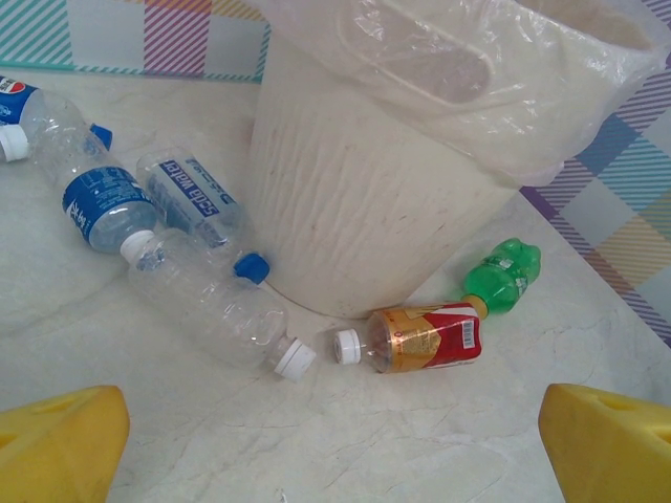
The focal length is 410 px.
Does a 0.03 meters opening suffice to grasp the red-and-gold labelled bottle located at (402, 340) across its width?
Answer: no
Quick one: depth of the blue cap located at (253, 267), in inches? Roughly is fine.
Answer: It's about 15 inches away.
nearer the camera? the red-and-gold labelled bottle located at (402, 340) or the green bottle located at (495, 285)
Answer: The red-and-gold labelled bottle is closer to the camera.
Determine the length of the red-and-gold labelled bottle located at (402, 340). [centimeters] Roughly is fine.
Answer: Around 13 centimeters, longest side.
